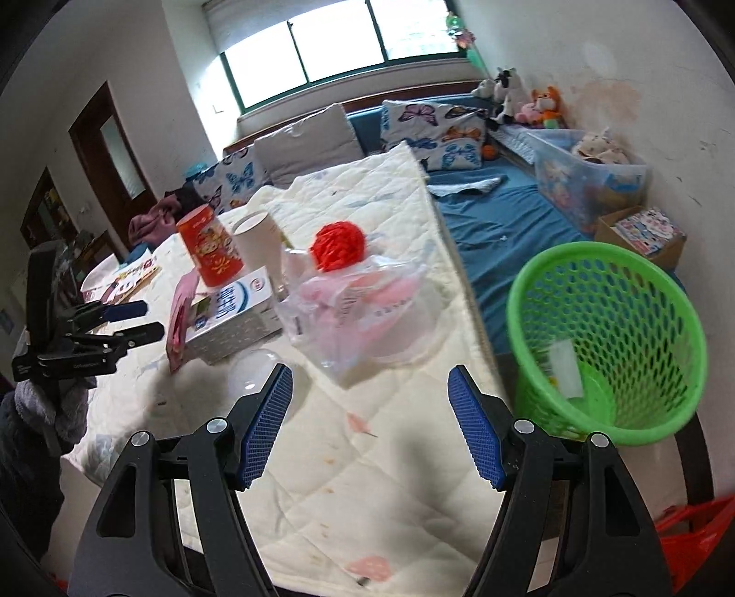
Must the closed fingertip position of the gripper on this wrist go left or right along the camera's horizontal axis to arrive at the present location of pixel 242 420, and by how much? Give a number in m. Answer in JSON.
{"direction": "left", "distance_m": 0.041}

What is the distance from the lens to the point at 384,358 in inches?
8.71

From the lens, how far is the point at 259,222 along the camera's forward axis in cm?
28.6

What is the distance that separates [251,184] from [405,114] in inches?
39.62

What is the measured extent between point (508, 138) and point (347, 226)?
133.4 cm

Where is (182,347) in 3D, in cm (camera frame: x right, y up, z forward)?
(-20.0, -5.4, 25.1)

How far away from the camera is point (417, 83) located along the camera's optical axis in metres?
1.75

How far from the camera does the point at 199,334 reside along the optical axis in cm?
23.9

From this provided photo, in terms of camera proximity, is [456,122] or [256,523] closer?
[256,523]

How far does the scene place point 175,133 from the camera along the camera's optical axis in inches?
58.71

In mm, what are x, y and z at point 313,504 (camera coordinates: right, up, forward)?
(-37, -136, 146)

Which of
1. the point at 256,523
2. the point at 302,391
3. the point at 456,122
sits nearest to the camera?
the point at 256,523

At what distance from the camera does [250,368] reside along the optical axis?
0.812 feet

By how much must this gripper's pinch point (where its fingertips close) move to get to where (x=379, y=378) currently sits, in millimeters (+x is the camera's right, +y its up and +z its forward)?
(6, -26, 80)

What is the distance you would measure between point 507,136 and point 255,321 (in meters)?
1.47

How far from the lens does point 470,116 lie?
48.83 inches

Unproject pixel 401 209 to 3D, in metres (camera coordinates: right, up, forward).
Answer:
(0.046, 0.127, 0.395)

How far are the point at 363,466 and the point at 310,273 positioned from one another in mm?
182

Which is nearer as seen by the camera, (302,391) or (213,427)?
(213,427)

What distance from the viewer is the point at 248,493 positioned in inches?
6.15

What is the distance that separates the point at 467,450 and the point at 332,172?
58.5 cm

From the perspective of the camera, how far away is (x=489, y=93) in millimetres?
1208

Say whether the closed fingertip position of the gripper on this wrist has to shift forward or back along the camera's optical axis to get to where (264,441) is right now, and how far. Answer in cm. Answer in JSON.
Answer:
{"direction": "back", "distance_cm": 4.9}

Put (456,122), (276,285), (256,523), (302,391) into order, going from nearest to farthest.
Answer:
(256,523), (302,391), (276,285), (456,122)

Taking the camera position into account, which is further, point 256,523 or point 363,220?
point 363,220

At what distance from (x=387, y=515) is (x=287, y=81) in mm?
2770

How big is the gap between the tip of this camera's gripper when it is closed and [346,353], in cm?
7.1
